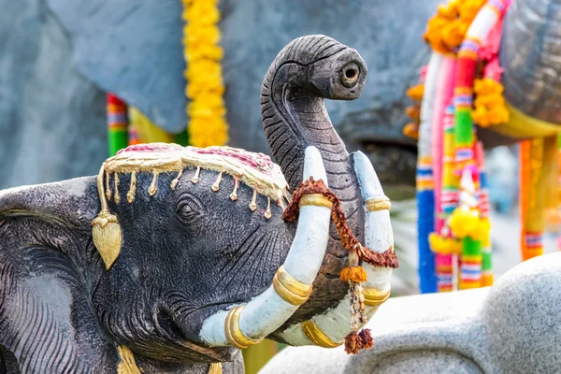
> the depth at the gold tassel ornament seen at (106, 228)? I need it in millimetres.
1954 mm
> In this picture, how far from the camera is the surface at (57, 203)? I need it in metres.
1.961 m
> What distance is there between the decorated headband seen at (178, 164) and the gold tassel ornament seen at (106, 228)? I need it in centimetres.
12.5 cm
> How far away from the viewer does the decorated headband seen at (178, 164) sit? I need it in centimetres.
193.3 cm
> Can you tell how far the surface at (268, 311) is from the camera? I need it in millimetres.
1794 mm
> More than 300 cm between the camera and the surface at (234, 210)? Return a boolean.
false
